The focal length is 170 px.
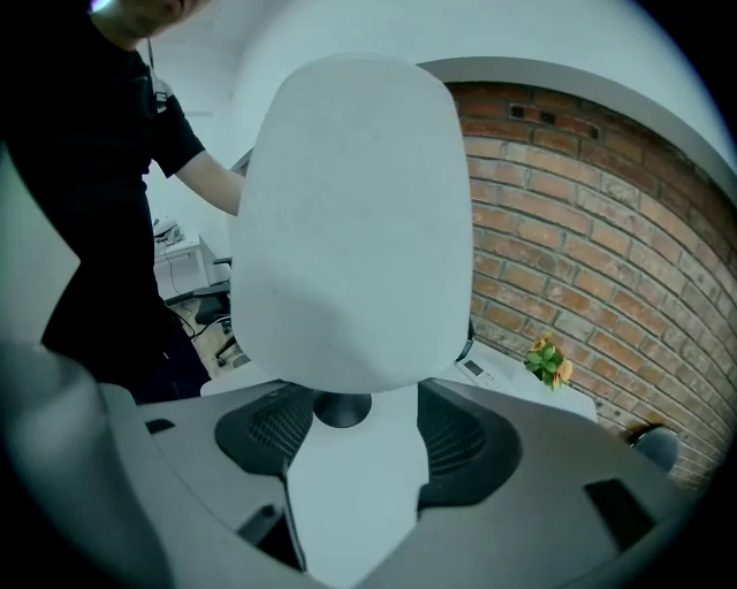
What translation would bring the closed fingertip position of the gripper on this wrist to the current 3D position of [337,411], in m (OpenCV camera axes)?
(-0.037, 0.138, 0.141)

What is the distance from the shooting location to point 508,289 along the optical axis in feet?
1.25

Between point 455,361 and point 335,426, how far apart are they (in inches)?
12.16

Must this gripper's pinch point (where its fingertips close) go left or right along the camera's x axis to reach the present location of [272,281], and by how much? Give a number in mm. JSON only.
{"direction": "left", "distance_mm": 26}

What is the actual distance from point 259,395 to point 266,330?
0.03 m

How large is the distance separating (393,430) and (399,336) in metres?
0.29

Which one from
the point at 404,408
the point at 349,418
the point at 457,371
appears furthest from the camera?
the point at 457,371

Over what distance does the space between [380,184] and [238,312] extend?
78 millimetres

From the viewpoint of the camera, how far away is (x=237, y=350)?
3.863ft

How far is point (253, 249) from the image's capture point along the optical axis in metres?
0.06

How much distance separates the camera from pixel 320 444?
216mm

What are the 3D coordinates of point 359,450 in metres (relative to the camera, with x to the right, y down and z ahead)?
(-0.009, 0.244, 0.214)

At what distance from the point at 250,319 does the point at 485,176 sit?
533mm

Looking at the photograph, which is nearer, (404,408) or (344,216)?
(344,216)

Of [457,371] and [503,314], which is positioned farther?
[503,314]

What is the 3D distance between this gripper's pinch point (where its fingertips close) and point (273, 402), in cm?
5.9

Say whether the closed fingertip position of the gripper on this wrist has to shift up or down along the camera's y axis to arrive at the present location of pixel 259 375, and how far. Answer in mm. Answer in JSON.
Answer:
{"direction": "down", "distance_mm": 119}

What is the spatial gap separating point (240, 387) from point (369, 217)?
393 mm

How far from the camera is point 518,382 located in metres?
0.30

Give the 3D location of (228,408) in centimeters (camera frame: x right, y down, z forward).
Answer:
(-4.6, 3.9, 4.3)

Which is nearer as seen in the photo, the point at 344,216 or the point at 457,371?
the point at 344,216

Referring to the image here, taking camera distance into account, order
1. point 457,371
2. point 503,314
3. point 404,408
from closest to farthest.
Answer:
point 404,408, point 457,371, point 503,314

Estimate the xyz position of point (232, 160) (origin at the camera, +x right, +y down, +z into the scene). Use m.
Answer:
(-1.277, -1.265, 1.180)

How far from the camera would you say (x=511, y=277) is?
37.0 cm

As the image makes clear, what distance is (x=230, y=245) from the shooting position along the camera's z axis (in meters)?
1.77

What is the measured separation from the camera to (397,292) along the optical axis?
0.191 feet

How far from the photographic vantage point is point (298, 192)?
51 millimetres
